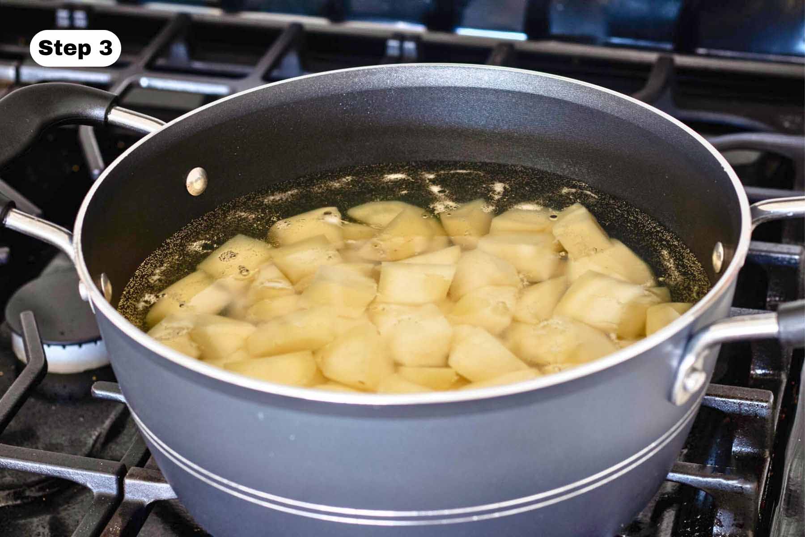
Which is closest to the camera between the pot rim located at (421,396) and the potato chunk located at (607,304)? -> The pot rim.
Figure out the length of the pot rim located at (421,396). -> 9 in.
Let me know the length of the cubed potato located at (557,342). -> 2 in.
